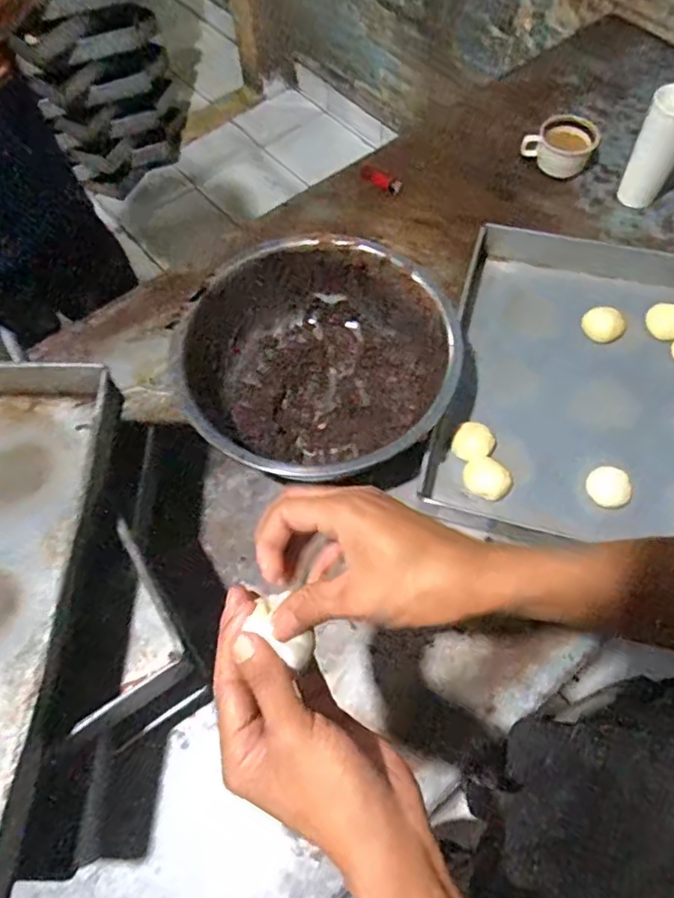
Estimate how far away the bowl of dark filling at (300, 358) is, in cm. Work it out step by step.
Endpoints: (172, 359), (464, 358)
Actual size ≈ 38.6 cm
Size in the image = √((464 - 172)² + (359 - 358)²) = 292 px
Focal length ≈ 590 px
Distance from the camera = focal length × actual size / size in the image = 590 × 38.6 / 292 = 78.0 cm
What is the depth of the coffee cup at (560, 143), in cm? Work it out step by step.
Endpoints: (583, 117), (541, 171)
Actual size ≈ 11.6 cm
Size in the image = √((583 - 541)² + (171 - 117)²) = 68 px
Distance from the camera = focal length × actual size / size in the image = 590 × 11.6 / 68 = 100.6 cm
